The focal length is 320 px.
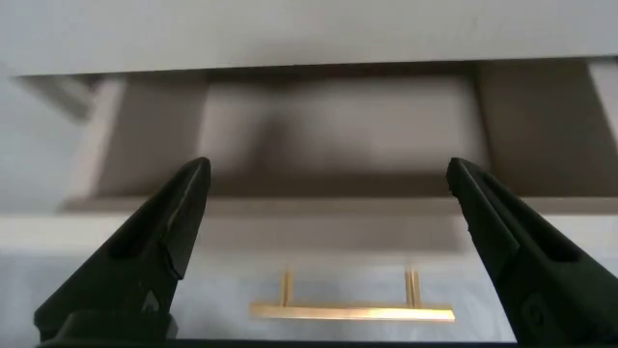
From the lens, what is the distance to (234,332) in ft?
2.06

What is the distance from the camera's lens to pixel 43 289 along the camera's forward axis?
0.68 meters

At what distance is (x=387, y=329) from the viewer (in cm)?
63.6
